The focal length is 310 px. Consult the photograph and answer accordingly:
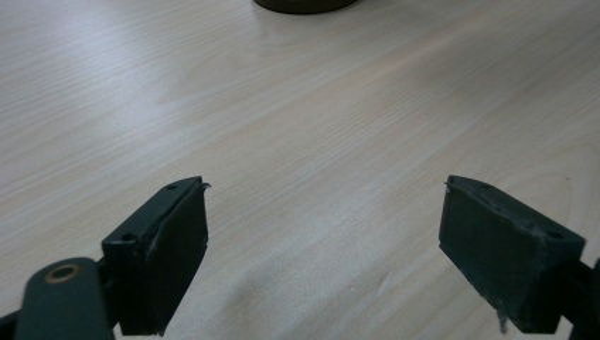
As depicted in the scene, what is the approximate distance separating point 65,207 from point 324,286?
124mm

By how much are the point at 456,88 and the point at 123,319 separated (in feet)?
0.656

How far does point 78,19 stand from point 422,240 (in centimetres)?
32.4

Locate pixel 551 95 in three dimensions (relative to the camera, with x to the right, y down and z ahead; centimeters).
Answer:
(15.0, -4.4, 18.1)

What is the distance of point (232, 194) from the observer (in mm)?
143

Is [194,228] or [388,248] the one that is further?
[388,248]

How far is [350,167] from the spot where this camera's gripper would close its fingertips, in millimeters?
42

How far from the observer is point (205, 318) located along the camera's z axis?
0.358 feet

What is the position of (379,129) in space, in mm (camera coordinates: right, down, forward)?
(44, -22, 167)

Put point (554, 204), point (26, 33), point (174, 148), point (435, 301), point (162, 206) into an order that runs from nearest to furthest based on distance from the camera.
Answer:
point (162, 206) → point (435, 301) → point (554, 204) → point (174, 148) → point (26, 33)

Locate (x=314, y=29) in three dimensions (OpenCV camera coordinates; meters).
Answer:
(0.013, -0.110, 0.240)

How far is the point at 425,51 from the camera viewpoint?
8.46 inches

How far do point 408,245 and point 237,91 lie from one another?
13.5cm

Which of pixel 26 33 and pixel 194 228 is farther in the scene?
pixel 26 33

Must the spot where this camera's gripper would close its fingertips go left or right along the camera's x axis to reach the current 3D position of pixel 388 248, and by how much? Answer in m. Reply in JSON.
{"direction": "right", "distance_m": 0.026}

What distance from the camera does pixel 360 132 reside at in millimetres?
166

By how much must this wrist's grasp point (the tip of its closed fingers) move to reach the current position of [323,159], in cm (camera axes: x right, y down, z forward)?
(0.2, -1.2, 4.3)

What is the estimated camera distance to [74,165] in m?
0.159

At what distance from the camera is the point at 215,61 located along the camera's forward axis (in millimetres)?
215

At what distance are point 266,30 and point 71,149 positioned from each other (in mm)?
158

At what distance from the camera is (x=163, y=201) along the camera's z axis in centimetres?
7.7

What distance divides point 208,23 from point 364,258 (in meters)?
0.226

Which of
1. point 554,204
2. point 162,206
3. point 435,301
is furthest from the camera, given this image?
point 554,204

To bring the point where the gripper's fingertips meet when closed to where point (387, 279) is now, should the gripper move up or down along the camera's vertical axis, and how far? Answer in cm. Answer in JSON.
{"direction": "down", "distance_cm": 3.5}

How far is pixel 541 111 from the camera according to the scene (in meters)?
0.173

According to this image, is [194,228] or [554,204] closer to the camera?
[194,228]

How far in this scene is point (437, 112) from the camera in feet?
0.571
